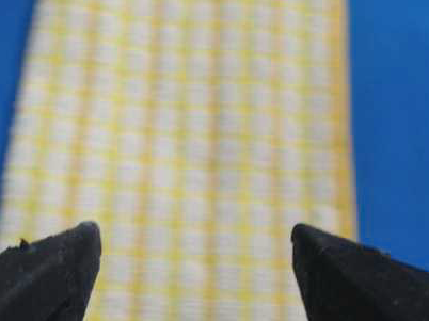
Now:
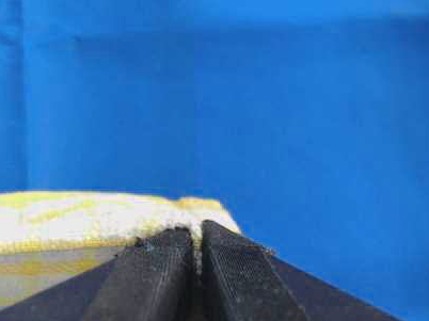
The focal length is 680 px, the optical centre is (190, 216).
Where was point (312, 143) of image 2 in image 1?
out of view
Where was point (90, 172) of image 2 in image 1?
out of view
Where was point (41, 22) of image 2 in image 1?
out of view
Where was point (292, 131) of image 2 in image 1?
out of view
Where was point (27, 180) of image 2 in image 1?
out of view
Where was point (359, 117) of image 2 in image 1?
out of view
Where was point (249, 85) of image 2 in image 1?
out of view
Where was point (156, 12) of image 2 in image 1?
out of view
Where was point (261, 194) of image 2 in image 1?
out of view
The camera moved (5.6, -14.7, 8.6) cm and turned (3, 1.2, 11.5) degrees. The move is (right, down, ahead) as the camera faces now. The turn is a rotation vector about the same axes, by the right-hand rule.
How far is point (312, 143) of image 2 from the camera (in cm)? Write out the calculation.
Same point in image 1: out of view, so can't triangulate
Estimated depth ~ 28.7 cm
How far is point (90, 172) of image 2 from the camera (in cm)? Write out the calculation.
Same point in image 1: out of view, so can't triangulate
Estimated depth ~ 27.2 cm
